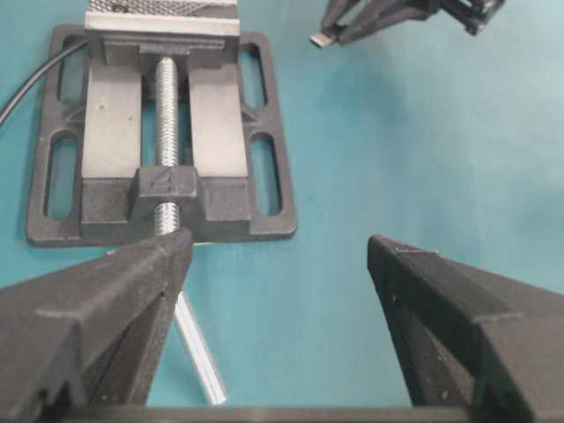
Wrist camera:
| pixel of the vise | (163, 142) |
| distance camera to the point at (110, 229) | 322 millimetres |
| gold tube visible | no |
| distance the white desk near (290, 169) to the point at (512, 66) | not in frame |
